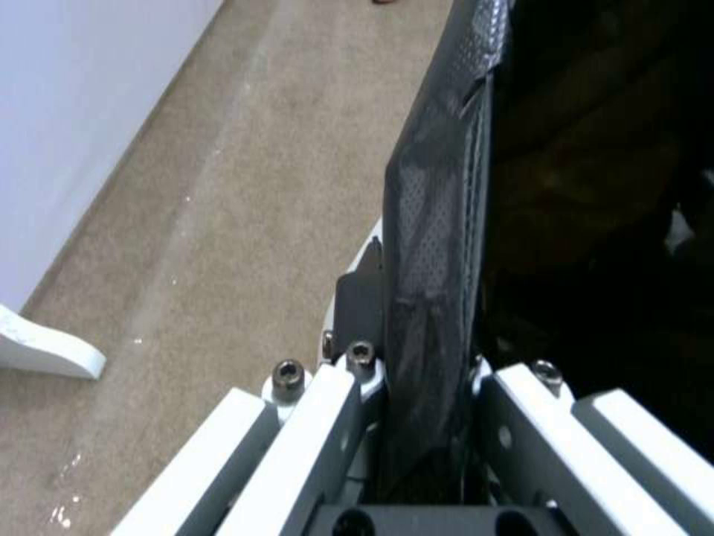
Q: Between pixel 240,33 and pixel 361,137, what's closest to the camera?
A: pixel 361,137
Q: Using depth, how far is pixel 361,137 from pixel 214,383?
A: 0.480 metres
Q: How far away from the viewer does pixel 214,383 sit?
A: 0.483 metres
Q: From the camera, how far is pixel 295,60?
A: 0.927 metres
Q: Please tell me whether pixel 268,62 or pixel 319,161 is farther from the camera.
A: pixel 268,62
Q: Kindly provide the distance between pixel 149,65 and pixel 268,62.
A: 0.279 metres
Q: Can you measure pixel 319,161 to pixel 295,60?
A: 0.322 metres
